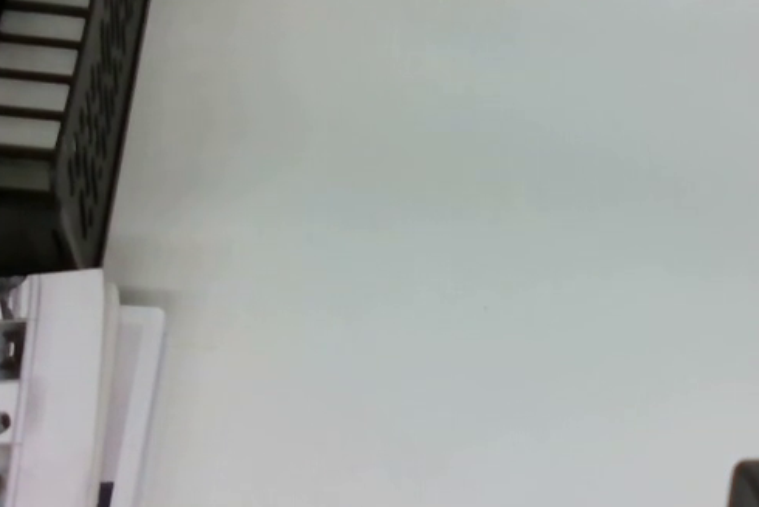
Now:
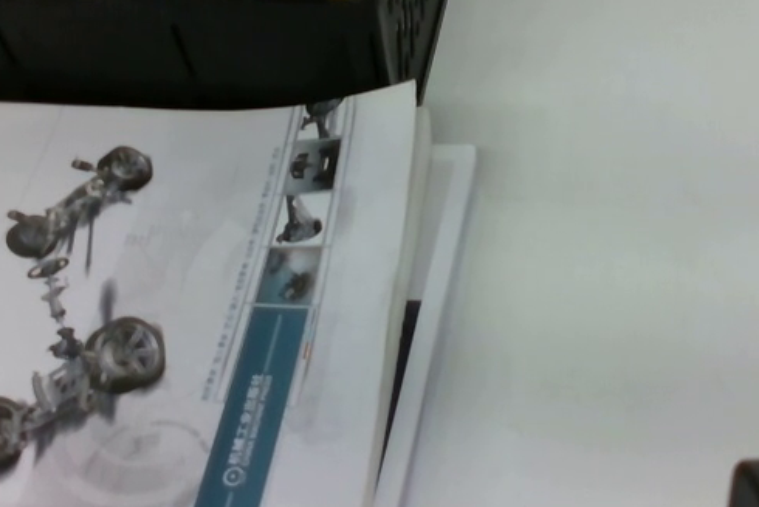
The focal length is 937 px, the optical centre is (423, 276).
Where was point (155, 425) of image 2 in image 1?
out of view
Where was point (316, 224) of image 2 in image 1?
[4, 418]
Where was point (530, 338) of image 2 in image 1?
[219, 497]
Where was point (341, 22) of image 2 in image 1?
[23, 221]
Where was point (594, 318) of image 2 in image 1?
[276, 472]
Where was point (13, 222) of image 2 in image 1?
out of view
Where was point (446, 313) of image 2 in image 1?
[139, 479]
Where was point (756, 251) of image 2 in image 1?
[411, 396]
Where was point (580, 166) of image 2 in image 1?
[263, 310]
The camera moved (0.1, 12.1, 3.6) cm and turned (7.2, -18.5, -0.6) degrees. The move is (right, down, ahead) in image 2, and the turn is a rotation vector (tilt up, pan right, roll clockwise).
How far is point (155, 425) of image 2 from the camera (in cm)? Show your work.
Same point in image 1: out of view, so can't triangulate
Depth: about 31.3 cm
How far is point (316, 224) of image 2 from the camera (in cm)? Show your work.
Same point in image 1: (4, 418)
Lens distortion: small
With the camera's turn undone = (4, 418) rotated by (-7.2, 18.5, 0.6) degrees = (324, 522)
Shift in y = 522 - 224 = 298 px
Pixels from centre = 522 - 276 = 246 px
Depth = (focal length * move down - pixels from centre * move ahead) / shift = (937 * 12.1 - 246 * 3.6) / 298 = (11337.7 - 885.6) / 298 = 10452.1 / 298 = 35.1 cm
